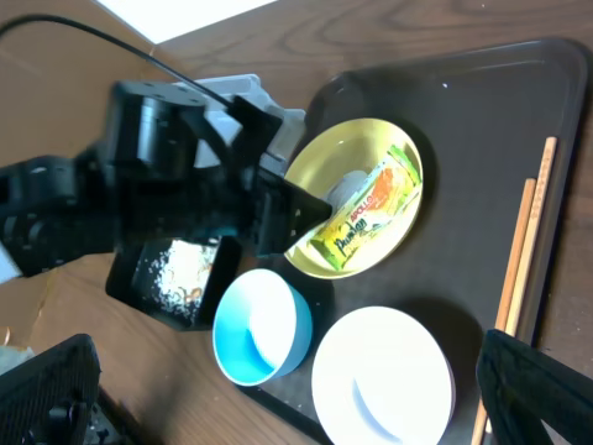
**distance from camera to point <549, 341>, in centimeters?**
roughly 29.6 centimeters

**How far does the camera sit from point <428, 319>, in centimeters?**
roughly 35.3 centimeters

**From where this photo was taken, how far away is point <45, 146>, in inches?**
roughly 34.3 inches

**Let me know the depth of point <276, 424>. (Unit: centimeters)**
roughly 41.3 centimeters

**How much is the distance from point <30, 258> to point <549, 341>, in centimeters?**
roughly 37.7 centimeters

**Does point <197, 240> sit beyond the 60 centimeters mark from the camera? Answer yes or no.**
no

